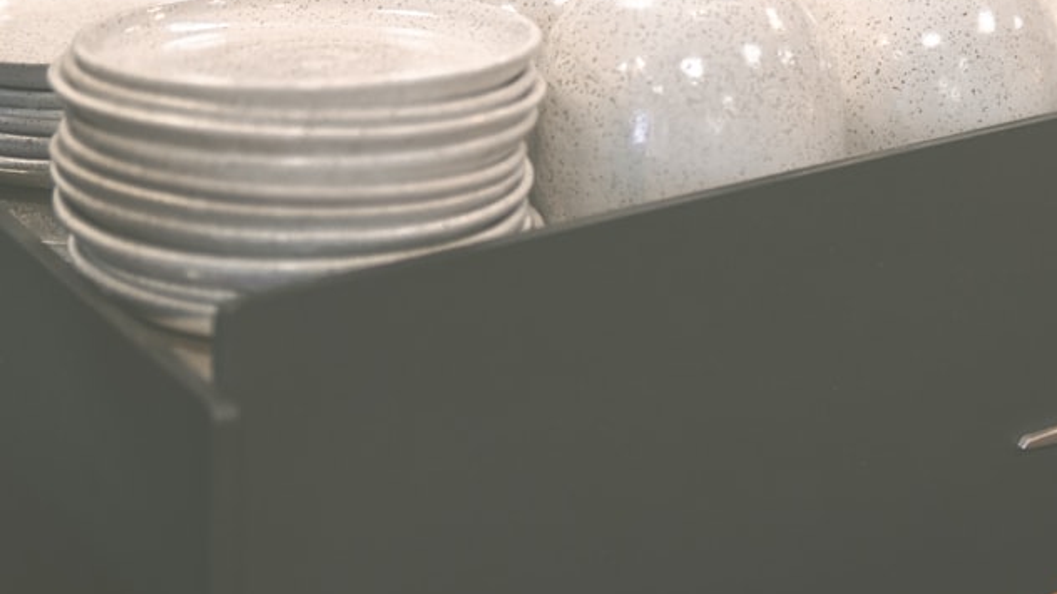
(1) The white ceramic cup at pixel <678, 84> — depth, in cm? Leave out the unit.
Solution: 88.2
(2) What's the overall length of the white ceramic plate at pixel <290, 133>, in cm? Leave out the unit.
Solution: 12.9
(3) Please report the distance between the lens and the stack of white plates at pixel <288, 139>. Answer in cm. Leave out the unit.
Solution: 79.1
